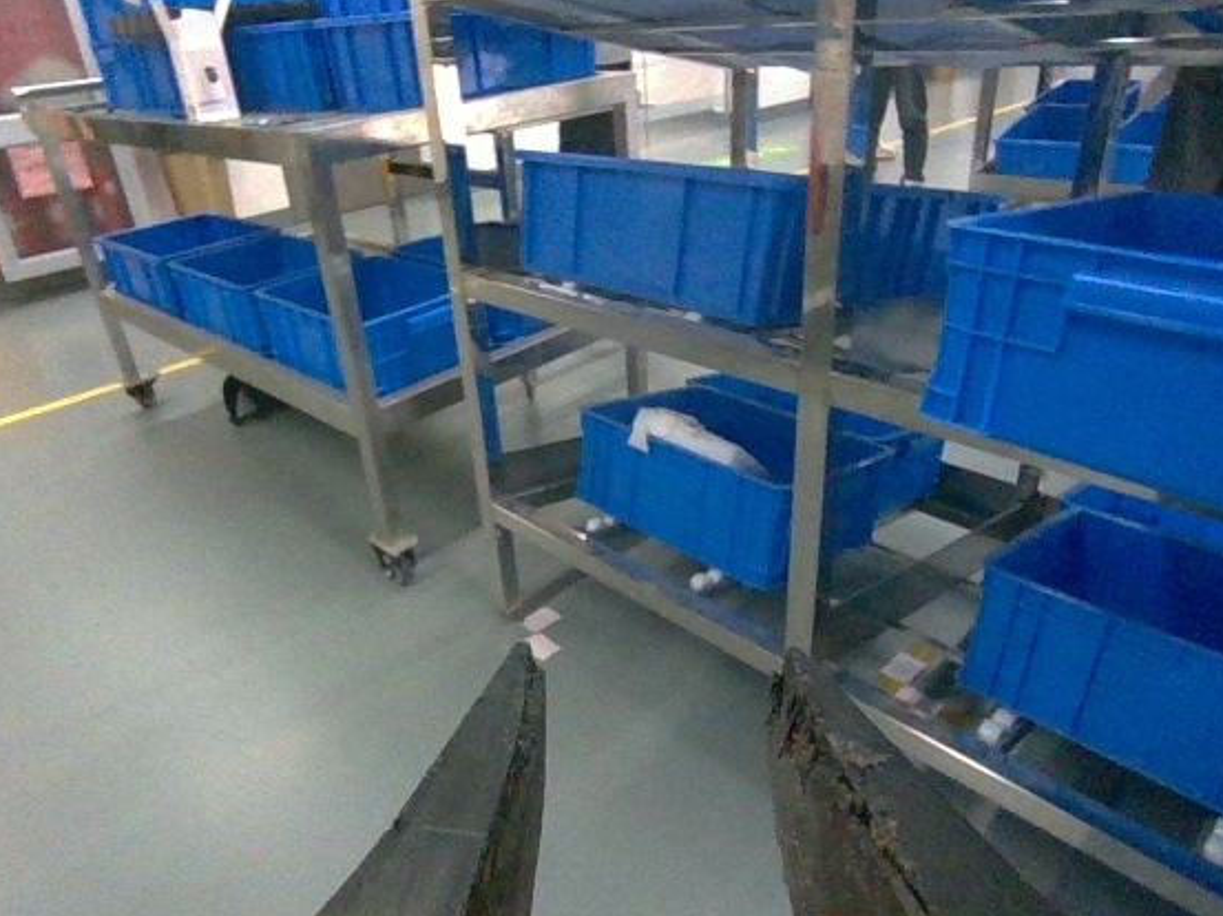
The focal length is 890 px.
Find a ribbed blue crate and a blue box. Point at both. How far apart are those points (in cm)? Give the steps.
Ribbed blue crate: at (1102, 319), depth ≈ 63.8 cm
Blue box: at (675, 235), depth ≈ 111.4 cm
Offset across the image ≈ 32.0 cm
Depth offset = 111.4 - 63.8 = 47.6 cm
Total distance = √(offset across the image² + depth offset²) = √(32.0² + 47.6²) = 57.4 cm
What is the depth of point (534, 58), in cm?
172.9
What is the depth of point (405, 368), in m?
1.709
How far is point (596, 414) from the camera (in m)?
1.476
